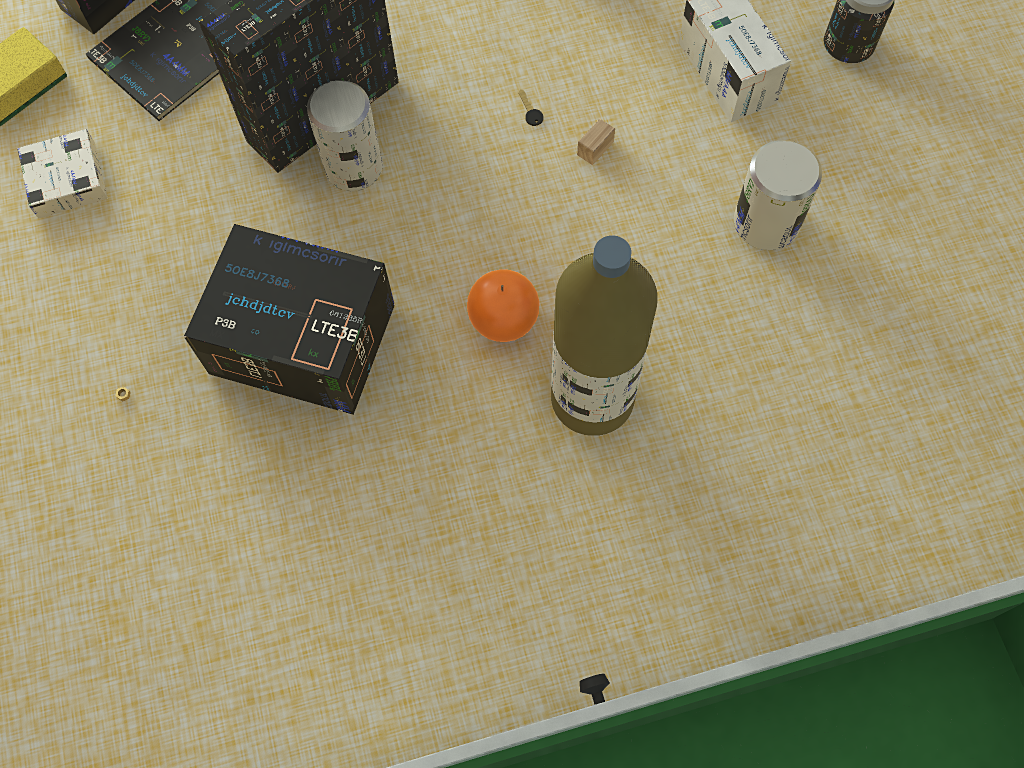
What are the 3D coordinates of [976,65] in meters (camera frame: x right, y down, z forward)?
(0.550, -0.377, 1.347)

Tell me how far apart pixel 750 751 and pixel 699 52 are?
0.774 m

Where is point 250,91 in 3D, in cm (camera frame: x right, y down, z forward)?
(-26.8, -30.0, 116.7)

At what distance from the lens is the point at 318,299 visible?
1.134 meters

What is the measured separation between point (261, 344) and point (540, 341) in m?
0.295

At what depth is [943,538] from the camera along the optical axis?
113.1 cm

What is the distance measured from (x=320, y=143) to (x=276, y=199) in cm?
10.8

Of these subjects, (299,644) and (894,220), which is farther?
(894,220)

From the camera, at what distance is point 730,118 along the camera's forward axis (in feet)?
4.322

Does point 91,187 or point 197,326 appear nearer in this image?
point 197,326

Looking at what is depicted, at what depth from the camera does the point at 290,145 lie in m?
1.283

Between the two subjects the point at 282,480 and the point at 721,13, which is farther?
the point at 721,13

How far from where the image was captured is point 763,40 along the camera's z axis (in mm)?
1271

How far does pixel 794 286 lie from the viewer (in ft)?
4.067

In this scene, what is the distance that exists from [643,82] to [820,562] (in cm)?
59.6

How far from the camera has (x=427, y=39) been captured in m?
1.374

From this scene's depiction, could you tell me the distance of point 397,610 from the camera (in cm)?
111.2
